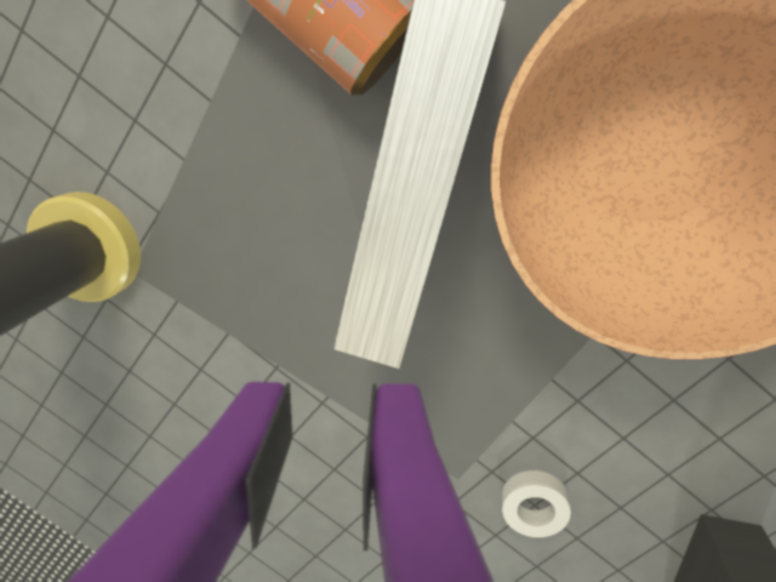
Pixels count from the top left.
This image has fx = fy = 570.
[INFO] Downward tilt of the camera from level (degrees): 66
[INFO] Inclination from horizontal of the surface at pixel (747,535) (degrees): 90
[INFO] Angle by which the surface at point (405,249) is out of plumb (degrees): 90
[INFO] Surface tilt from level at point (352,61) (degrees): 24
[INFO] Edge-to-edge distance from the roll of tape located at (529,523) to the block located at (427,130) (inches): 7.4
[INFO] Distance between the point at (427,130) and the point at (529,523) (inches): 14.4
